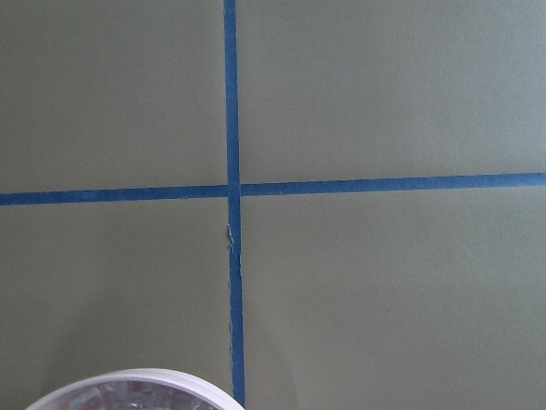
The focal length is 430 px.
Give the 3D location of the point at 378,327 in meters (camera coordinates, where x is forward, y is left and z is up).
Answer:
(0.347, -0.085, -0.098)

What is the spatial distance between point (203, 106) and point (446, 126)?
20.2cm

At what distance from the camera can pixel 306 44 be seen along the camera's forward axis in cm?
36.2

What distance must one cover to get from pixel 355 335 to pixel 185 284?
0.14 meters

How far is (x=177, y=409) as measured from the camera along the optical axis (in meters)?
0.29

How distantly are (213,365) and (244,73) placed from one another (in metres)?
0.24

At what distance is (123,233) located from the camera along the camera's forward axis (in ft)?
1.18

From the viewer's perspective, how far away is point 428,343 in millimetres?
345

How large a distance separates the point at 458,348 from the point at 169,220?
0.26 m

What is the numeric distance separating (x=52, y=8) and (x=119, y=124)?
0.12 meters

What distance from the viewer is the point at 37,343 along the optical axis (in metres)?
0.36

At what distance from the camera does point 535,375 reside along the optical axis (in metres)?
0.34

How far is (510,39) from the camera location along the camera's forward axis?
14.05 inches

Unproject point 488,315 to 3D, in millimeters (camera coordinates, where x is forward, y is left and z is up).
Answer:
(345, -172, -88)

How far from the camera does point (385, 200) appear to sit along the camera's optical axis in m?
0.35

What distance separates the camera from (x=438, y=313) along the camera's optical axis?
346 millimetres

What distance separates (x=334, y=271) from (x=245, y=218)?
85 mm

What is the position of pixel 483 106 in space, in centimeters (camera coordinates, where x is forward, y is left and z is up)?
(35.5, -17.3, 8.2)
